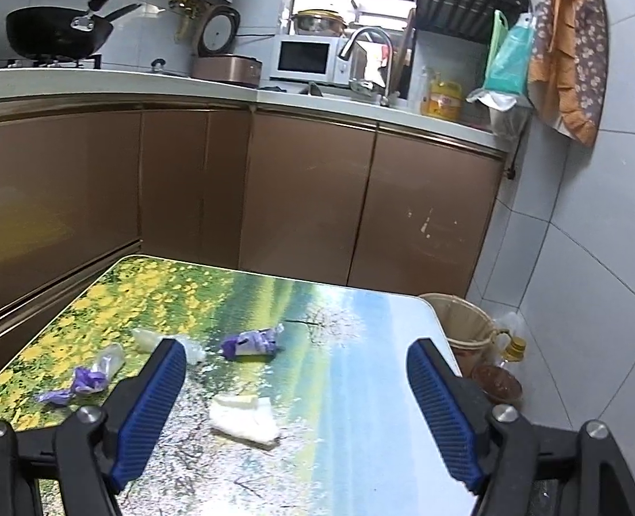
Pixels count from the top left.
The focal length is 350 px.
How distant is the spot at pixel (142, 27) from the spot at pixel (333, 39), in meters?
0.899 meters

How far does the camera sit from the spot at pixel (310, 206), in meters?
1.280 meters

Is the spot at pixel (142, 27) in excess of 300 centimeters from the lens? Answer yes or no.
No

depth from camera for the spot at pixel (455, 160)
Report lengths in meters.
1.096 meters

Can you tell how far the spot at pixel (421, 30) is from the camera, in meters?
1.397 meters

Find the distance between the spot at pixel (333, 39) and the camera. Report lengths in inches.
58.5 inches

